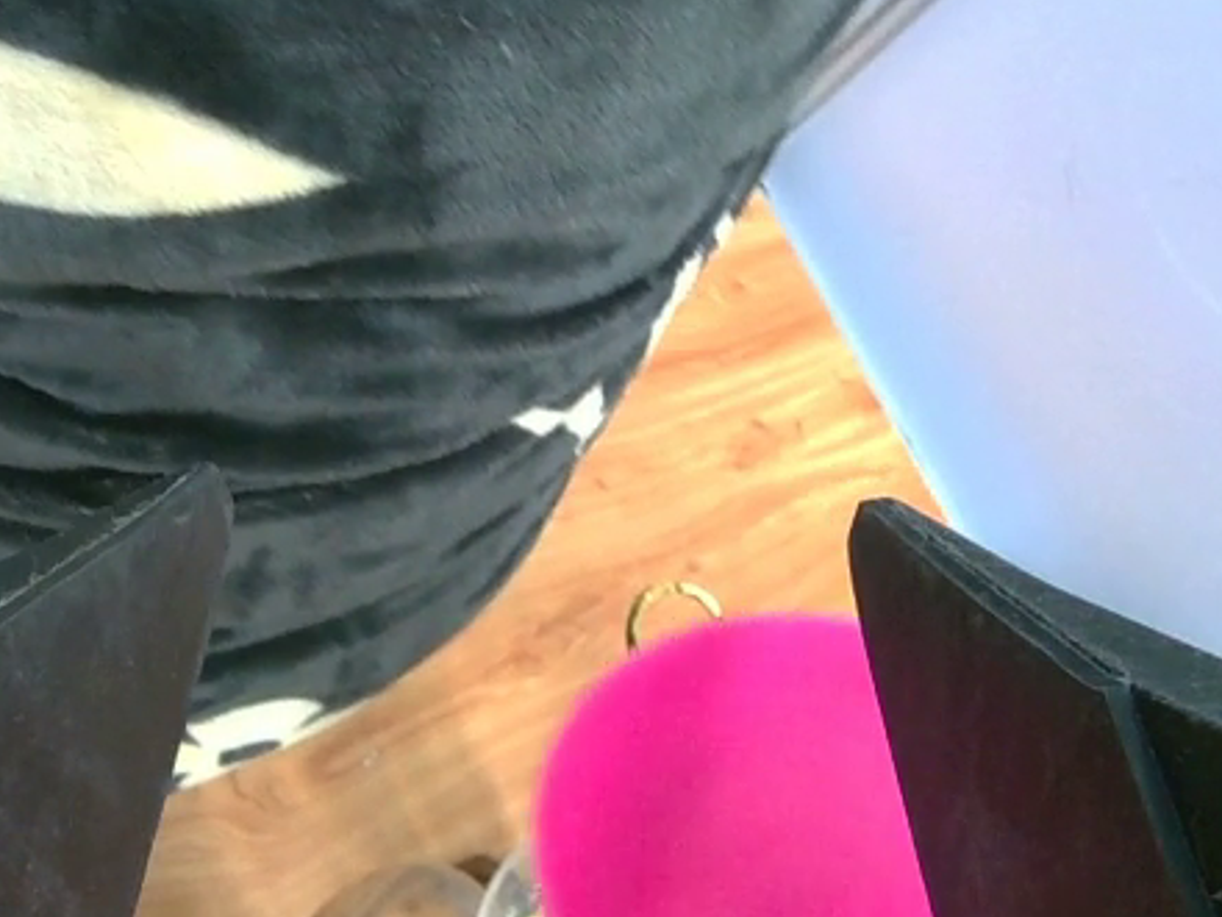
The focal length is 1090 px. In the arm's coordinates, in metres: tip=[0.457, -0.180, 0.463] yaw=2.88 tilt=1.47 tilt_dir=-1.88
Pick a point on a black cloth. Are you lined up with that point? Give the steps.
Black cloth: at (262, 79)
Spot straight below the gripper: (92, 881)
Gap right in the picture ≈ -0.047 m (as if seen from straight overhead; perspective puts the point's pixel right of the landing spot)
Gap up in the picture ≈ 0.067 m
Picture right, in the arm's axes = (cos(yaw), sin(yaw)) = (cos(2.88), sin(2.88)) = (-0.966, 0.259)
Picture up, in the arm's axes = (-sin(yaw), cos(yaw)) = (-0.259, -0.966)
Move = gap right × picture right + gap up × picture up = -0.047 × (-0.966, 0.259) + 0.067 × (-0.259, -0.966) = (0.028, -0.077) m
New position = tip + move = (0.457, -0.180) + (0.028, -0.077) = (0.485, -0.257) m
Length of the move = √(0.028² + (-0.077)²) = 0.082 m
Lined up (within 0.02 m)? 0.082 ≥ 0.02, so no
